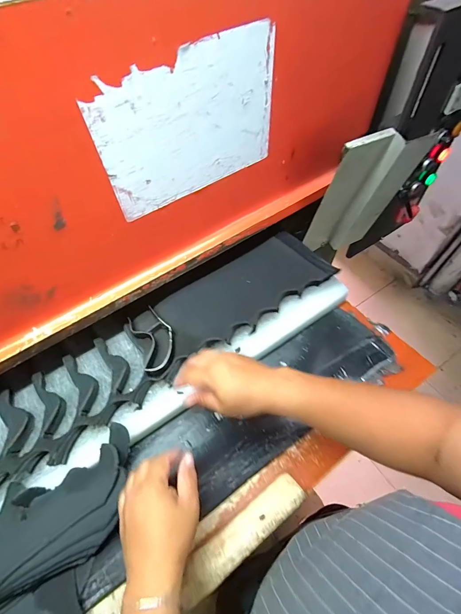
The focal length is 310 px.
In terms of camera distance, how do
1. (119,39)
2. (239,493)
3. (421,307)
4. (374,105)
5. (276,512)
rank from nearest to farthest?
(119,39) < (276,512) < (239,493) < (374,105) < (421,307)

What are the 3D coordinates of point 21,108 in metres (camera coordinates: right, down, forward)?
(-0.188, -0.179, 0.280)

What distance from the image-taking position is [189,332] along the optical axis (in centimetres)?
51.7

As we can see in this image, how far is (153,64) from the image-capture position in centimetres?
31.4

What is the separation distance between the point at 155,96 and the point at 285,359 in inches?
16.87

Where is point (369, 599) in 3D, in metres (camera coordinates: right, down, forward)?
(0.088, 0.186, 0.197)

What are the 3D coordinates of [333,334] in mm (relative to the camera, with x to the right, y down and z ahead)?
(187, 51, 566)

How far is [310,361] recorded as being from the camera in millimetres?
545

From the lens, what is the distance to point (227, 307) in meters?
0.538

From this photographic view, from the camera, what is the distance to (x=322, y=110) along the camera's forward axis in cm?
57.7

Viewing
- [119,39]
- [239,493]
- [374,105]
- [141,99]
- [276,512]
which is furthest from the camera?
[374,105]

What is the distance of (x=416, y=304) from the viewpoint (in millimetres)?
1834

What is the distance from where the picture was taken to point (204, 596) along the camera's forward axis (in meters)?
0.339

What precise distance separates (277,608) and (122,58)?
48.9 cm

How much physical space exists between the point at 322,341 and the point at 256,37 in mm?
447

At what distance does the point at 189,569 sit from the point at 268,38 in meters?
0.622

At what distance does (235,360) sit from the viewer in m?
0.389

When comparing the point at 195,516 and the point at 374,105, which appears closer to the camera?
the point at 195,516

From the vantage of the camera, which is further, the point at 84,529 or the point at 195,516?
the point at 84,529

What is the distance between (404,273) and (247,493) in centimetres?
177.1

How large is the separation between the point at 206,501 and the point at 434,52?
0.724 m

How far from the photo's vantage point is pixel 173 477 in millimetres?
358
